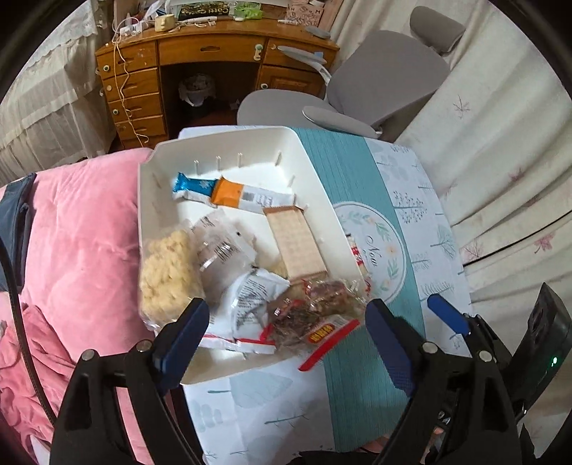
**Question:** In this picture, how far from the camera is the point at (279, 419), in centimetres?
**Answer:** 23.8

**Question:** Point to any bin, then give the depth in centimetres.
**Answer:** (302, 173), 33.0 cm

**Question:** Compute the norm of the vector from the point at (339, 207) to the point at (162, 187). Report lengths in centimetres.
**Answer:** 31.9

